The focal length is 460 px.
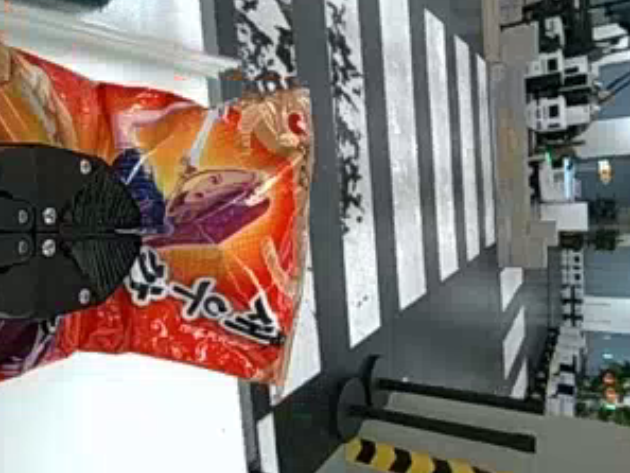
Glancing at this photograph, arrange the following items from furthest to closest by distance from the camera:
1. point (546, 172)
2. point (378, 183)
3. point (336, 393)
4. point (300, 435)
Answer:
1. point (546, 172)
2. point (378, 183)
3. point (336, 393)
4. point (300, 435)

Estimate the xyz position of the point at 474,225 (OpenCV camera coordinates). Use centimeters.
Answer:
(166.6, -11.3, 496.9)

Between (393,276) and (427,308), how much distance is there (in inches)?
29.22

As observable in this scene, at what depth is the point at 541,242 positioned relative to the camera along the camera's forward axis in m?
5.98

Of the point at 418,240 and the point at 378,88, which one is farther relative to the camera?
the point at 418,240

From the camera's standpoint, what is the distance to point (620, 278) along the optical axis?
11211mm

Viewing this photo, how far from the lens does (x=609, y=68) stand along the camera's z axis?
10.69m

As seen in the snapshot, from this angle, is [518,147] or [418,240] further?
[518,147]

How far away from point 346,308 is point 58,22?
2218mm

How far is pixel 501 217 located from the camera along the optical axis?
6.11 meters

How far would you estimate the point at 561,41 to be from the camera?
300.73 inches

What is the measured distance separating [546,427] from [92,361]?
2.66 metres

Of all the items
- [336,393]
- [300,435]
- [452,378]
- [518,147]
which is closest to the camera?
[300,435]

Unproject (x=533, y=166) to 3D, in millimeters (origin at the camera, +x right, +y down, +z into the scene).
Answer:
(3797, -1227, 8264)

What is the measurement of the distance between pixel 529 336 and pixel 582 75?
15.230 feet

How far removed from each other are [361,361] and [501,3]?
17.513 ft

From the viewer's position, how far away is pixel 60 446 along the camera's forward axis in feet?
1.27

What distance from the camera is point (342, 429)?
2345 mm

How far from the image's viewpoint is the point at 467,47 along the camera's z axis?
492.8cm

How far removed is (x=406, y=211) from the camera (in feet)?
10.70

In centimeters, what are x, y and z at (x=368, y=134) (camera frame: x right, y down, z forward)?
(30.7, -60.1, 273.3)

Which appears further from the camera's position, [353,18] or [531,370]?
[531,370]

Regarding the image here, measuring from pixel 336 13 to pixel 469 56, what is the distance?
307.2 cm
